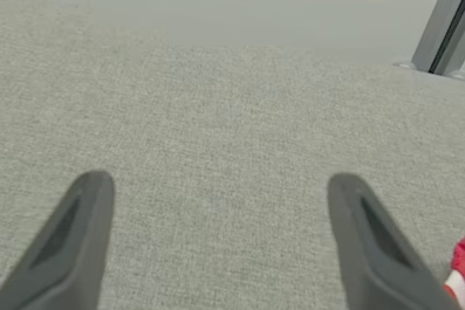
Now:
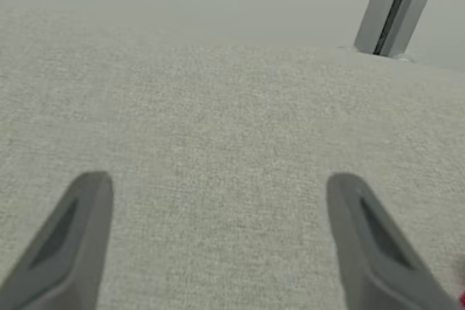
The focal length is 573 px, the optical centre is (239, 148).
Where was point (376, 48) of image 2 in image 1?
[432, 66]
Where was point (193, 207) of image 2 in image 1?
[296, 202]
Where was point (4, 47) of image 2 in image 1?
[126, 59]
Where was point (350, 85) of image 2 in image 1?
[419, 104]
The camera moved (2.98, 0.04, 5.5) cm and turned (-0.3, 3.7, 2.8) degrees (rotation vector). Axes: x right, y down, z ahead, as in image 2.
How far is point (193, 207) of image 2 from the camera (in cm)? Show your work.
In image 1: (296, 202)
Lens distortion: small
Without the rotation = (296, 202) rotated by (0.3, -3.7, -2.8) degrees = (261, 197)
Disparity in x = 261 − 193 = 68 px
Pixels from centre = 261 − 239 = 22 px
Depth = (focal length × move right − pixels from centre × move ahead) ÷ disparity = (573 × 2.98 − 22 × 5.5) ÷ 68 = (1707.54 − 121) ÷ 68 = 1586.54 ÷ 68 = 23.3 cm
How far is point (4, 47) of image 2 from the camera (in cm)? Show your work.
In image 1: (126, 59)
Lens distortion: small
Without the rotation = (126, 59) rotated by (0.3, -3.7, -2.8) degrees = (83, 61)
Disparity in x = 83 − 4 = 79 px
Pixels from centre = 83 − 239 = -156 px
Depth = (focal length × move right − pixels from centre × move ahead) ÷ disparity = (573 × 2.98 − (-156) × 5.5) ÷ 79 = (1707.54 − (-858)) ÷ 79 = 2565.54 ÷ 79 = 32.5 cm
